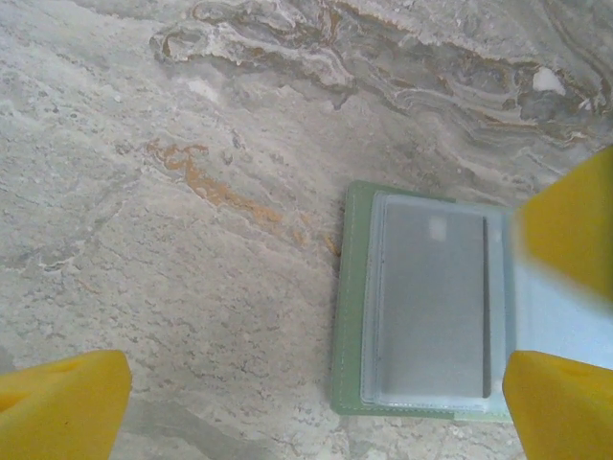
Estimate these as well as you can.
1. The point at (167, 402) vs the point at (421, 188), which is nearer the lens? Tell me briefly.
The point at (167, 402) is in front.
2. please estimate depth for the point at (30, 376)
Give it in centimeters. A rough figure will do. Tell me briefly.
Estimated at 8 cm.
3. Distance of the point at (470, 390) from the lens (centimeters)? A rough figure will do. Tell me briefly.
Around 17 cm.
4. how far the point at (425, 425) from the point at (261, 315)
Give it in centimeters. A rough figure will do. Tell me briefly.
Roughly 9 cm.
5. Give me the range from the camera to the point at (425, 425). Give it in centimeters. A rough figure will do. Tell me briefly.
The depth is 17 cm.
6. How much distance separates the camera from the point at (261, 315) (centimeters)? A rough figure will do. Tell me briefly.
Close to 17 cm.
